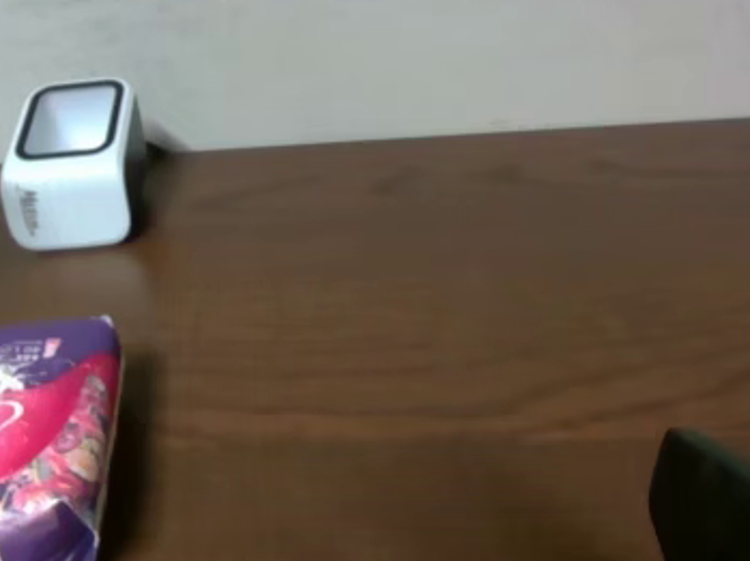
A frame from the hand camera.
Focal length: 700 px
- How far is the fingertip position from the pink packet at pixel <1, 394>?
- Approximately 8.5 in.
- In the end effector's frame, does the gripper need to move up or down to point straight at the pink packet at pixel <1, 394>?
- Down.
